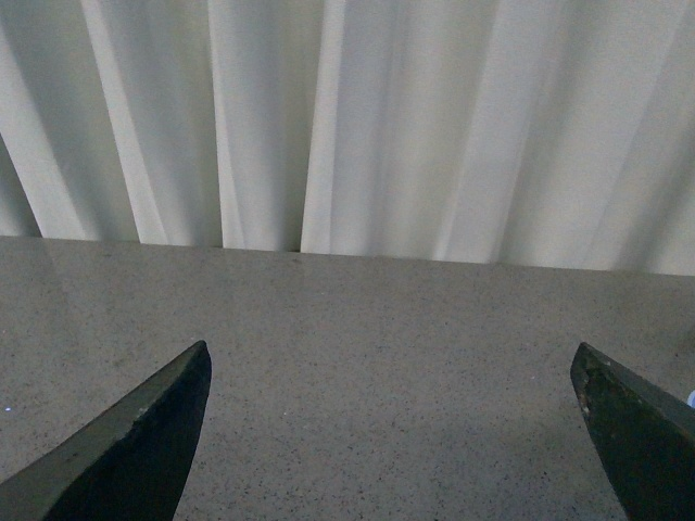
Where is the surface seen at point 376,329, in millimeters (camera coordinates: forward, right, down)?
(519, 35, 75)

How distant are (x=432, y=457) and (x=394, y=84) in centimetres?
43.0

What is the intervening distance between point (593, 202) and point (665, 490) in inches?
23.34

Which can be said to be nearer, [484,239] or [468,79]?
[468,79]

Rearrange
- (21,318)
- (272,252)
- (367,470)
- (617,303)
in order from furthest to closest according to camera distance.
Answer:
(272,252) > (617,303) > (21,318) > (367,470)

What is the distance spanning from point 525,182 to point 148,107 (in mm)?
513

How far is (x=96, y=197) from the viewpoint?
26.07 inches

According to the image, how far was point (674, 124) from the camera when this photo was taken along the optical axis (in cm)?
53.5

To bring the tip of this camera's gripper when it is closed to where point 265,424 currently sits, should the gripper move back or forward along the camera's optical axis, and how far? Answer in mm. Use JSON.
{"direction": "forward", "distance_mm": 295}

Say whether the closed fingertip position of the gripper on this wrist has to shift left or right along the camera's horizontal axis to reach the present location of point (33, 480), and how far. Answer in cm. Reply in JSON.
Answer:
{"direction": "left", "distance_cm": 5.3}

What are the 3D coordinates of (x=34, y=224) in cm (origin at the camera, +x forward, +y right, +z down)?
(70.4, -51.3, -7.0)

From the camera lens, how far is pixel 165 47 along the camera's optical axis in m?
0.536

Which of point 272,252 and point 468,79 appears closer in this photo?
point 468,79

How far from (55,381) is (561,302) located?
0.603m

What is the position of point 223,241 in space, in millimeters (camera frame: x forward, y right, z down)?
(695, -199, -41)

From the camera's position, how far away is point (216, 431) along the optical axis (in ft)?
1.278

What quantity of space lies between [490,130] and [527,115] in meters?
0.047

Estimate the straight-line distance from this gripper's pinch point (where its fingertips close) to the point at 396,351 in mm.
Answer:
393

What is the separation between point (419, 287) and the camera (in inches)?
23.60

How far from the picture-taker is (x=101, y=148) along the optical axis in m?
0.616

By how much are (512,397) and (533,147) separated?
33.1cm

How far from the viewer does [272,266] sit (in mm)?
643

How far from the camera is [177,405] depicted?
82mm

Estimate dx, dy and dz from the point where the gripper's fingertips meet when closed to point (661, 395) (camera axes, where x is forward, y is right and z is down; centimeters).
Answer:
(-2.2, 5.0, 0.3)

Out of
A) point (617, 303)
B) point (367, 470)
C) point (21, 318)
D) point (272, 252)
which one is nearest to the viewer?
point (367, 470)

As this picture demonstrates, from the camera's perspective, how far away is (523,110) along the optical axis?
1.736ft

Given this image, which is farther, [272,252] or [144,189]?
[272,252]
